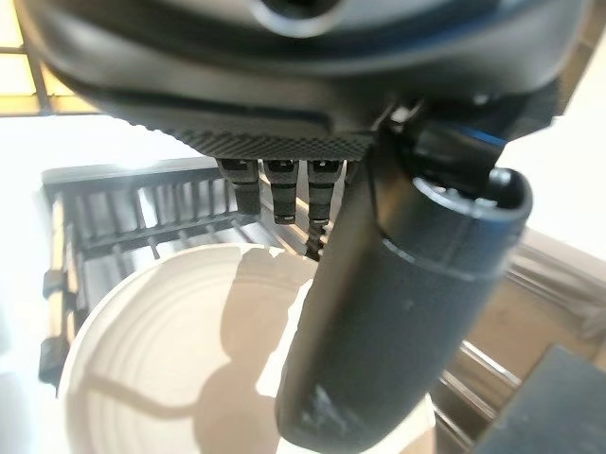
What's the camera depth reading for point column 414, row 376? 7.2 centimetres
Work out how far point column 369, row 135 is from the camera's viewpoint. 6.6 centimetres
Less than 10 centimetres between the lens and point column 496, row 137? yep
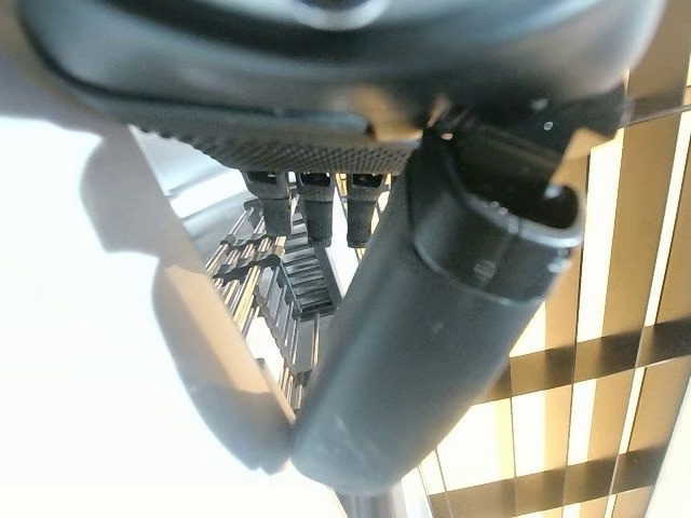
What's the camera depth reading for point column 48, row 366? 6.2 centimetres
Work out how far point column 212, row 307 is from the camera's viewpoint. 9.1 centimetres
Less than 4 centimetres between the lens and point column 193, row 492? nope
